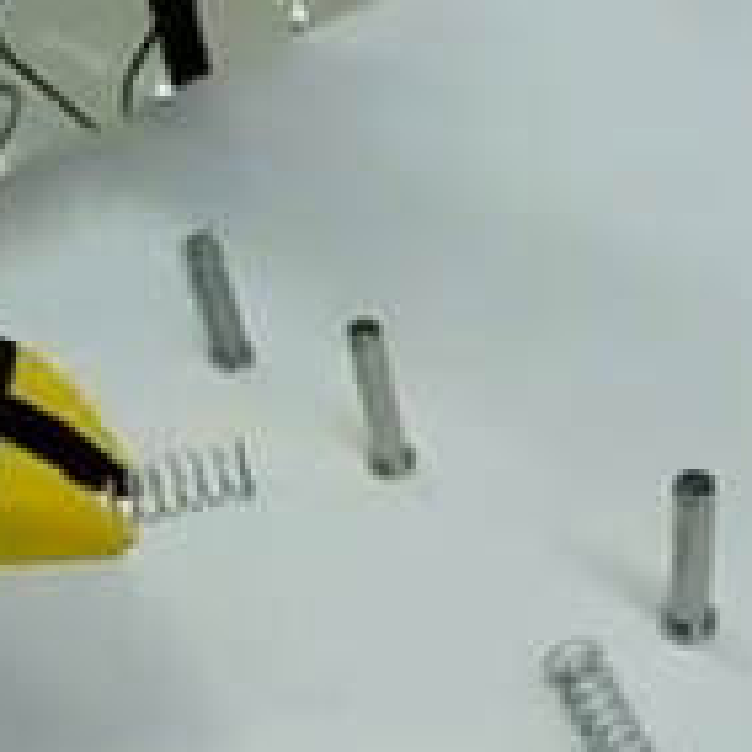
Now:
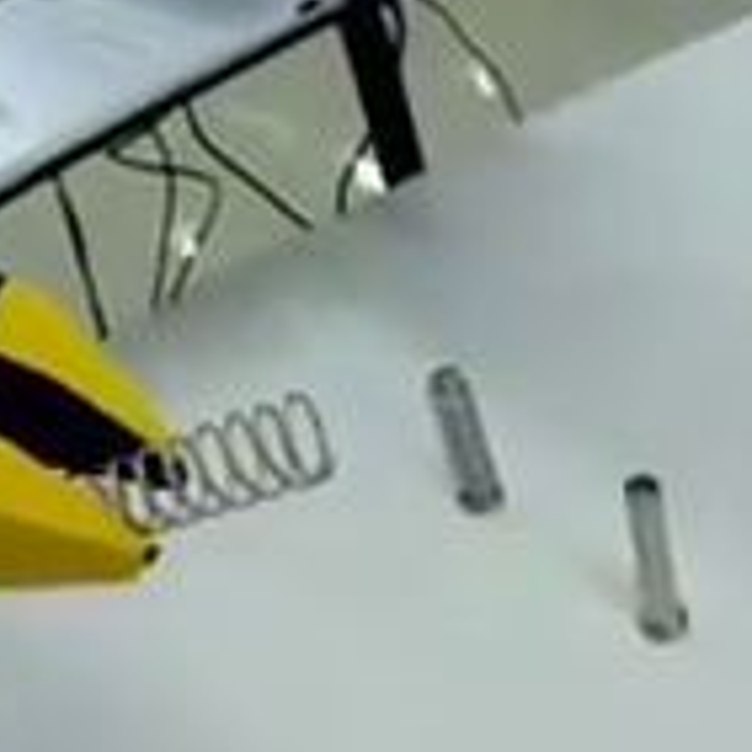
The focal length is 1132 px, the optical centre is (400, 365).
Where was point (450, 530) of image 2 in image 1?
[203, 387]
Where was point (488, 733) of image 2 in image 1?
[241, 569]
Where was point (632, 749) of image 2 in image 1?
[372, 580]
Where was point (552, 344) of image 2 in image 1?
[318, 230]
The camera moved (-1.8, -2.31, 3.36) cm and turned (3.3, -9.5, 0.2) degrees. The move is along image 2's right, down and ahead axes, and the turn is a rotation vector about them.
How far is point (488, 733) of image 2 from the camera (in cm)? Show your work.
Same point in image 1: (241, 569)
Lens distortion: too large to triangulate
Depth ≈ 32.7 cm
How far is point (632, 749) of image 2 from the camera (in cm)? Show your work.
Same point in image 1: (372, 580)
Lens distortion: too large to triangulate
Depth ≈ 30.7 cm
